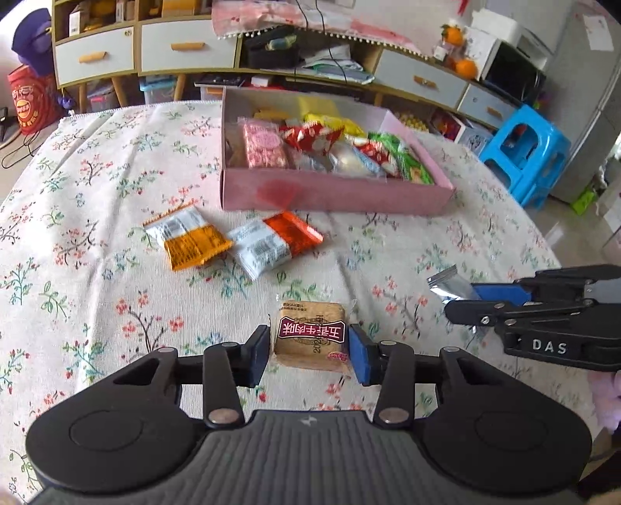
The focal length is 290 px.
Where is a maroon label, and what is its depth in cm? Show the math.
Location: (333, 332)
Edge pixels: (279, 327), (344, 332)
Apparent size = sqrt((344 - 279)^2 + (332 - 327)^2) = 65 px
Physical size ≈ 3.3 cm
Distance = focal length * physical size / apparent size = 290 * 3.3 / 65 = 14.7 cm
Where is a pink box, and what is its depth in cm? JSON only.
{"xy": [244, 188], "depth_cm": 22.8}
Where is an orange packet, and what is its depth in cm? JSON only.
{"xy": [266, 242], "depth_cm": 21.7}
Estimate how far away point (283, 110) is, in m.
0.358
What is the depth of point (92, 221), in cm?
20.7
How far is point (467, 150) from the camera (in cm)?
49.9
